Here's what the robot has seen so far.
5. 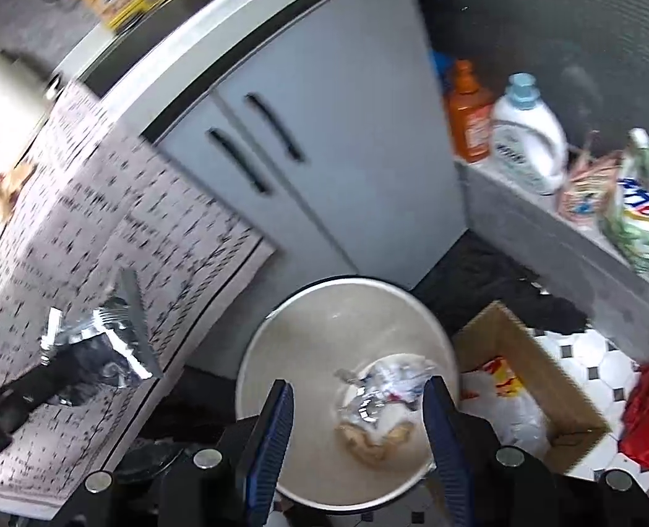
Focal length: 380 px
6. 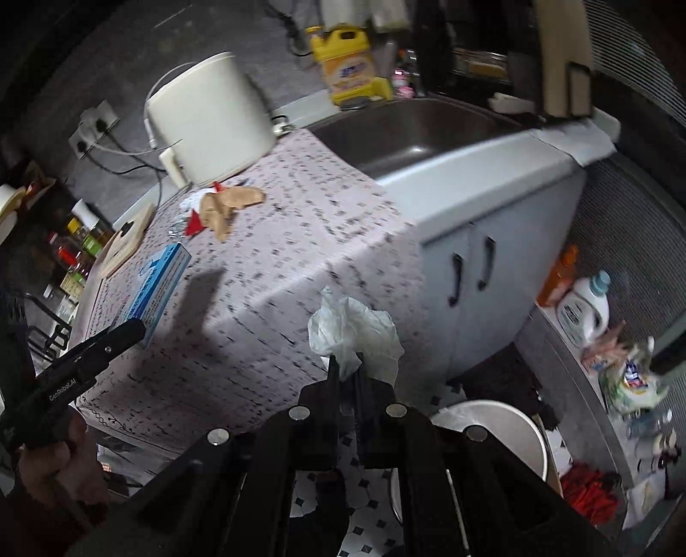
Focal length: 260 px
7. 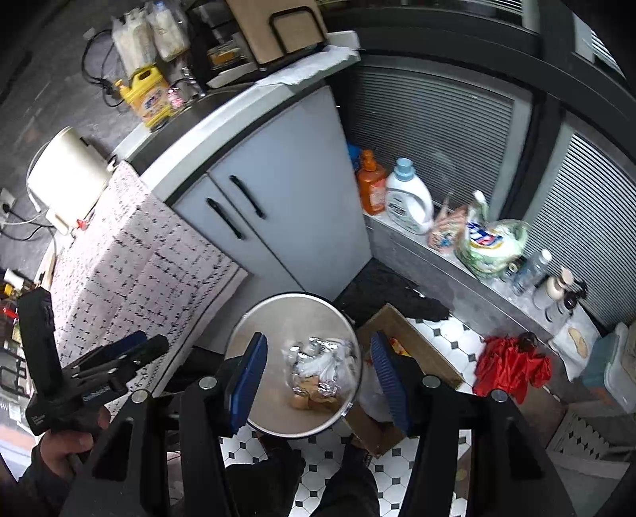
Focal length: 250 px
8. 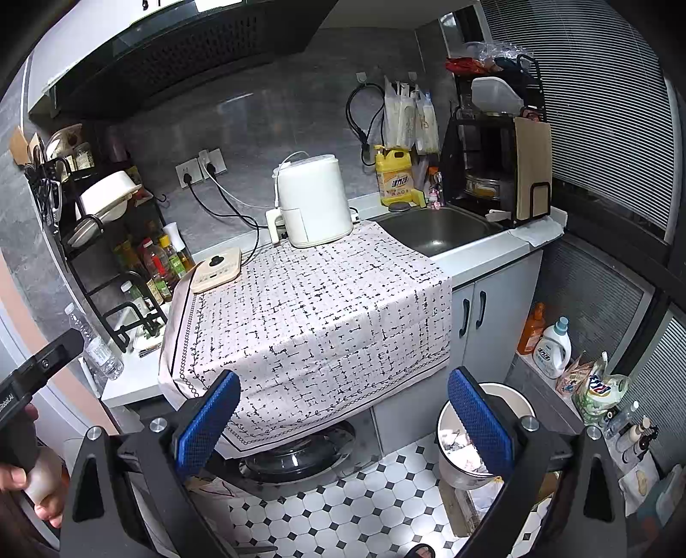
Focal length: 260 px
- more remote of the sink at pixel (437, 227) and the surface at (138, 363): the sink at pixel (437, 227)
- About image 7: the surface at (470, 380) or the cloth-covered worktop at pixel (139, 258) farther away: the surface at (470, 380)
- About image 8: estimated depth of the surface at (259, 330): 20.6 inches
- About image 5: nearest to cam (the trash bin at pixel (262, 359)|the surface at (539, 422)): the trash bin at pixel (262, 359)
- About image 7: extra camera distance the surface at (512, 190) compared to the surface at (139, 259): 3.9 inches
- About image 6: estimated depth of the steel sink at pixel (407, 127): 21.2 inches
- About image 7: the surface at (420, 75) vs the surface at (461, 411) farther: the surface at (420, 75)
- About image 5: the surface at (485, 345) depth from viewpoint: 27.3 inches
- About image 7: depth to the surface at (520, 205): 17.3 inches
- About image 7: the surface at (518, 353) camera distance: 23.0 inches
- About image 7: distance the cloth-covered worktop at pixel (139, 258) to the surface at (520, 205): 32.7 inches
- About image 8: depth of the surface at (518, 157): 20.3 inches
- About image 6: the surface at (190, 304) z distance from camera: 11.1 inches
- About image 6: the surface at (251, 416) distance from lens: 16.4 inches
